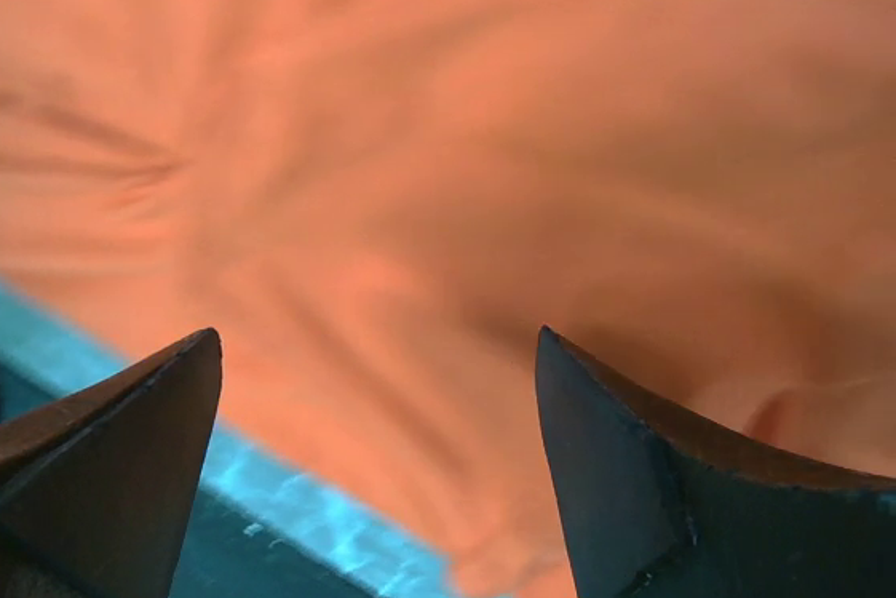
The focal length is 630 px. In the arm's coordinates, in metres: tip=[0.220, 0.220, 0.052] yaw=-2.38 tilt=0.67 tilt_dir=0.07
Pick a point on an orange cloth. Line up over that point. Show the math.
Orange cloth: pixel (369, 130)
Spot straight below the gripper: (454, 277)
Gap right in the picture ≈ -0.027 m
Gap up in the picture ≈ 0.040 m
Picture right, in the arm's axes = (cos(yaw), sin(yaw)) = (cos(-2.38), sin(-2.38)) = (-0.724, -0.690)
Picture up, in the arm's axes = (-sin(yaw), cos(yaw)) = (0.690, -0.724)
Move = gap right × picture right + gap up × picture up = -0.027 × (-0.724, -0.690) + 0.040 × (0.690, -0.724) = (0.047, -0.010) m
Target = tip + move = (0.220, 0.220) + (0.047, -0.010) = (0.267, 0.210) m
Distance to move = √(0.047² + (-0.010)²) = 0.048 m
Lined up before the move (within 0.02 m)? 0.048 ≥ 0.02, so no
